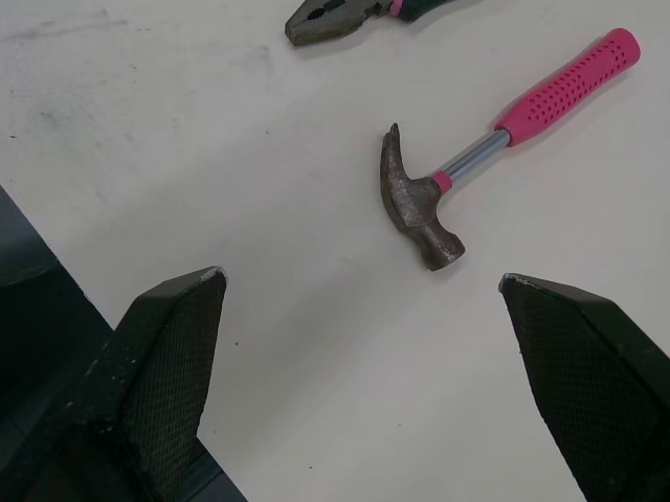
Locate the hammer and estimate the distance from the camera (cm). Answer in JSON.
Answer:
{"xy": [419, 208], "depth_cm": 19.5}

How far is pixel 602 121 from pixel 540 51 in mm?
54

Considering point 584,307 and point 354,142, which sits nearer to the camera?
point 584,307

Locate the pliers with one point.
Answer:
(336, 16)

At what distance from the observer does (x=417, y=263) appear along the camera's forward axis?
0.207 metres

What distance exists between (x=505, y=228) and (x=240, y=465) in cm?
17.4

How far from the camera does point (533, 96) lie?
21.3 centimetres

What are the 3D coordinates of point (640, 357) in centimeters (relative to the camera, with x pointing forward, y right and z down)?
(6.2, 4.7, 1.6)

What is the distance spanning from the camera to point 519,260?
214 millimetres

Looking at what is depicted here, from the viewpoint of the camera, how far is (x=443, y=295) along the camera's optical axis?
0.207 metres

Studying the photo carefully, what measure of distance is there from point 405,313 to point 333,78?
0.126 m

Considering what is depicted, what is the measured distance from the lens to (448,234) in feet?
0.645

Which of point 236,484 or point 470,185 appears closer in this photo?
point 236,484

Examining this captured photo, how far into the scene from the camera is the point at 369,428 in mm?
192

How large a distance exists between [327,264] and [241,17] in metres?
0.134

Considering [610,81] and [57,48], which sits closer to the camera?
[57,48]

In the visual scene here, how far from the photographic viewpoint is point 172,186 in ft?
0.635

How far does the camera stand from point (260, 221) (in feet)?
0.650

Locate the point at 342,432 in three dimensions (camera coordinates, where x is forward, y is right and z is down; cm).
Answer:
(19.0, 0.3, 8.3)
